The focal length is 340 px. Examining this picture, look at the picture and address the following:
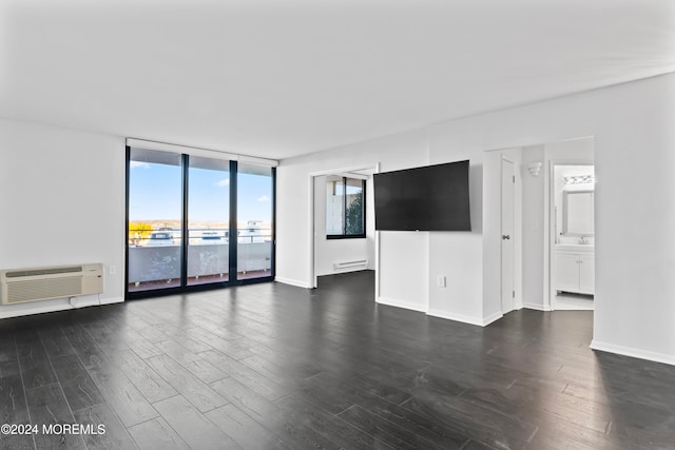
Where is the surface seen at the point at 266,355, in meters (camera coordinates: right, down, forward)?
(-0.64, 1.18, 3.10)

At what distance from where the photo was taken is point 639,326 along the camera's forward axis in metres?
3.07

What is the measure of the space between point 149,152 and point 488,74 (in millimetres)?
5070

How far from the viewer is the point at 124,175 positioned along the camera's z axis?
5250mm

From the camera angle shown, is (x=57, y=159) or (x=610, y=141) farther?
(x=57, y=159)

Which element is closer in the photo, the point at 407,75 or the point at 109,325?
the point at 407,75

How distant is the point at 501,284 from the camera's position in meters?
4.54

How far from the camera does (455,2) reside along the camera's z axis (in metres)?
2.02

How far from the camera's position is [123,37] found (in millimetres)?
2410

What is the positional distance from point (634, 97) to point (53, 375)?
5.47 m

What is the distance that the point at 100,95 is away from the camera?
3.51 m

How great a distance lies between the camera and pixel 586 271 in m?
5.33

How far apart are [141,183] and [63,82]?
2.48m

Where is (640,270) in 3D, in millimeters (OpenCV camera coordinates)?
(2714, 406, 3064)

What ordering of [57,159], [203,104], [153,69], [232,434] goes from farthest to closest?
1. [57,159]
2. [203,104]
3. [153,69]
4. [232,434]

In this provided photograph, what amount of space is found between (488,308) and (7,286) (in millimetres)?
5885

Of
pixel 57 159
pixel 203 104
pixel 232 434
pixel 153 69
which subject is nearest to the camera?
pixel 232 434

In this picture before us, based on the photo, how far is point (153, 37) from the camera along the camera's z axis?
7.89ft

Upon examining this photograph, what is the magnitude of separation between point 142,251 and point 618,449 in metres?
6.00

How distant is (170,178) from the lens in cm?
580

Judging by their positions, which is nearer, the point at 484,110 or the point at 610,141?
the point at 610,141

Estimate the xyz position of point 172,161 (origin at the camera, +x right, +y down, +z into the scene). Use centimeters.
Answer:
(-280, -107, 581)

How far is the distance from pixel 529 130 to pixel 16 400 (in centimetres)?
498
